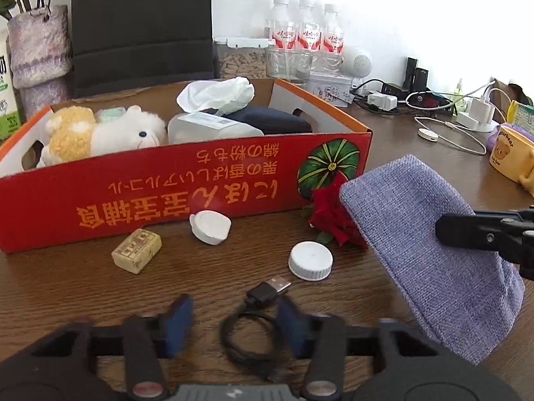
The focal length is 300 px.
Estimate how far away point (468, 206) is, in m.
0.137
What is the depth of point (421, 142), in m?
0.430
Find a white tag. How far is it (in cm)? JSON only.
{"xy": [201, 118], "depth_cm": 24.1}
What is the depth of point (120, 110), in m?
0.289
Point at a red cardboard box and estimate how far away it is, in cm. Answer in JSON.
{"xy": [115, 194], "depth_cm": 19.7}
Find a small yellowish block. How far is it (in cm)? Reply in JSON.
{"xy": [139, 247], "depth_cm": 19.7}
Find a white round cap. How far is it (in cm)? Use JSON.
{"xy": [309, 260], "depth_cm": 19.3}
